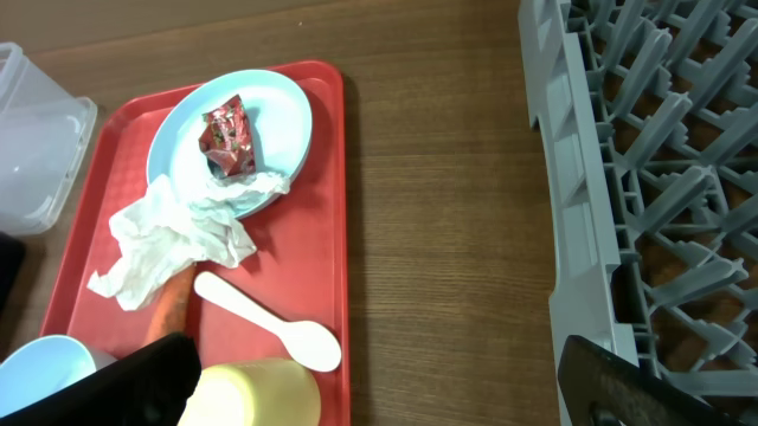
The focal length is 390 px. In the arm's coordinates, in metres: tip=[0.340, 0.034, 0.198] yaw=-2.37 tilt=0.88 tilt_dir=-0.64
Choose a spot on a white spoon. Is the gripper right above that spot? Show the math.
White spoon: at (312, 344)
Going straight down, the gripper lands at: (430, 377)
Gap right in the image ≈ -0.089 m
Gap up in the image ≈ 0.023 m
Image right, in the arm's axes = (cos(yaw), sin(yaw)) = (cos(-2.37), sin(-2.37)) = (-0.717, -0.697)
Image up, in the arm's axes = (-sin(yaw), cos(yaw)) = (0.697, -0.717)
Move = gap right × image right + gap up × image up = -0.089 × (-0.717, -0.697) + 0.023 × (0.697, -0.717) = (0.080, 0.046) m
Goal = tip + move = (0.340, 0.034) + (0.080, 0.046) = (0.420, 0.080) m
Distance to move = √(0.080² + 0.046²) = 0.092 m
Lined up (within 0.02 m)? 0.092 ≥ 0.02, so no
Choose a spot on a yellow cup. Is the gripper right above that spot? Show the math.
Yellow cup: at (256, 392)
Going straight down, the gripper lands at: (430, 377)
Gap right in the image ≈ -0.097 m
Gap up in the image ≈ -0.011 m
Image right, in the arm's axes = (cos(yaw), sin(yaw)) = (cos(-2.37), sin(-2.37)) = (-0.717, -0.697)
Image up, in the arm's axes = (-sin(yaw), cos(yaw)) = (0.697, -0.717)
Move = gap right × image right + gap up × image up = -0.097 × (-0.717, -0.697) + (-0.011) × (0.697, -0.717) = (0.062, 0.075) m
Goal = tip + move = (0.340, 0.034) + (0.062, 0.075) = (0.402, 0.109) m
Distance to move = √(0.062² + 0.075²) = 0.097 m
Lined up (within 0.02 m)? 0.097 ≥ 0.02, so no
